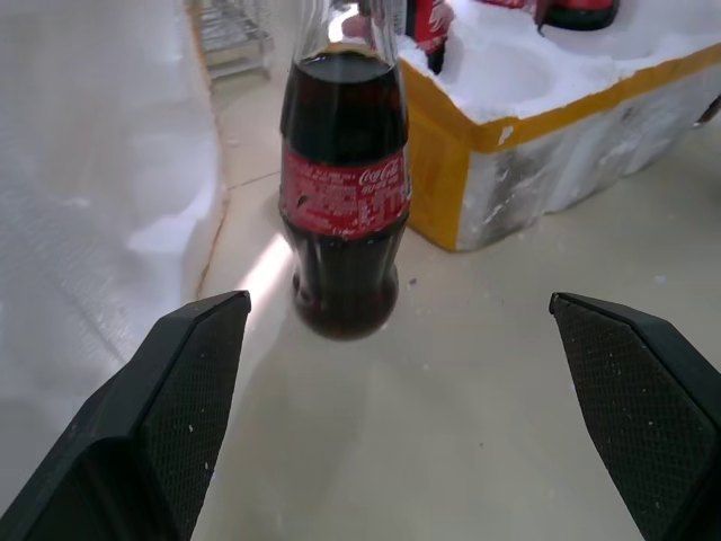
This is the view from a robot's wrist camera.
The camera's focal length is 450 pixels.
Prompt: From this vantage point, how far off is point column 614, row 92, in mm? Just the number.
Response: 230

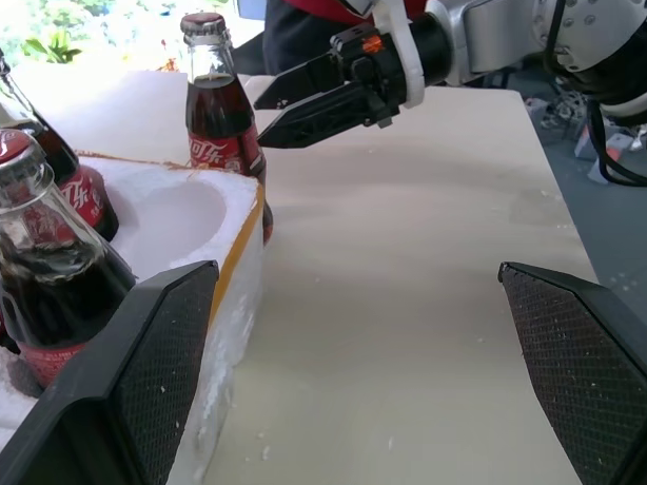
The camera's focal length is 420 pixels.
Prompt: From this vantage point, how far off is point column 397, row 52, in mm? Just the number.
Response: 273

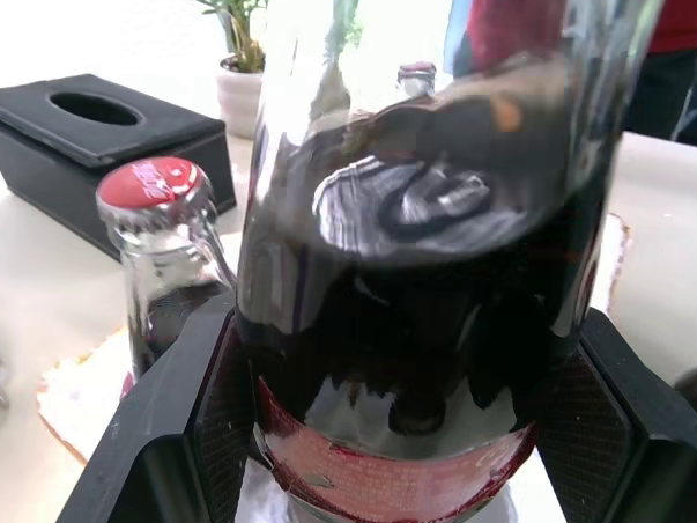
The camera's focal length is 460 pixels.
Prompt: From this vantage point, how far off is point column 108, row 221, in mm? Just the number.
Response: 121

